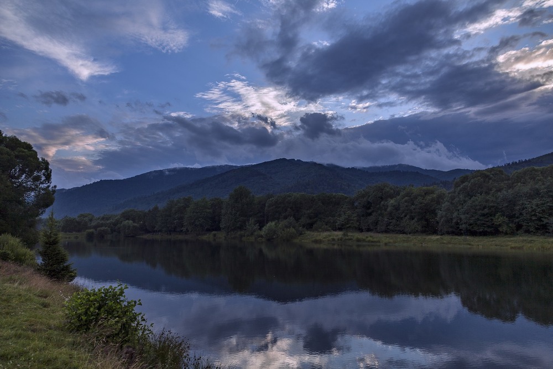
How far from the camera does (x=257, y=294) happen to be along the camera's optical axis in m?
28.9

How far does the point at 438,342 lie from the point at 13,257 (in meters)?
25.8

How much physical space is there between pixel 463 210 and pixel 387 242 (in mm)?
16179

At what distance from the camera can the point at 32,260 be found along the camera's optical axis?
78.2 feet

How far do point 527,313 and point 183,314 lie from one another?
73.9 feet

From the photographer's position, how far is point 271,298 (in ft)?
89.4

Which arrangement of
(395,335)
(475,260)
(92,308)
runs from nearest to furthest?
(92,308)
(395,335)
(475,260)

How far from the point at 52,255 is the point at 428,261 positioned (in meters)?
41.4

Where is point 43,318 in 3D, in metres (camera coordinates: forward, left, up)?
(10.20, 7.04, -4.07)

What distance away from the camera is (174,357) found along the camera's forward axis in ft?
41.6

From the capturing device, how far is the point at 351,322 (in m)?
20.9

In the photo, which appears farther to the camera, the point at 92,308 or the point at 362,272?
the point at 362,272

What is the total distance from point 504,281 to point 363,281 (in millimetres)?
12235

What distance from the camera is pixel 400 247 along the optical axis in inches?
2506

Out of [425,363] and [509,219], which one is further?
[509,219]

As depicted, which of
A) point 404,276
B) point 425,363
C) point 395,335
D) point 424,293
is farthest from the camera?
point 404,276

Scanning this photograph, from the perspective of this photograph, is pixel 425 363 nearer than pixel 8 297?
No

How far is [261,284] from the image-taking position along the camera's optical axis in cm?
3297

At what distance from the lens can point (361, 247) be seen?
66.8 m

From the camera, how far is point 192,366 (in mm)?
13586

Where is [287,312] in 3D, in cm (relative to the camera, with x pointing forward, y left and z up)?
(2322, -74, -881)

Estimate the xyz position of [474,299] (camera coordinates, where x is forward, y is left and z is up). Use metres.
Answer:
(25.47, -14.95, -8.70)

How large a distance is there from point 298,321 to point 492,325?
11.3m
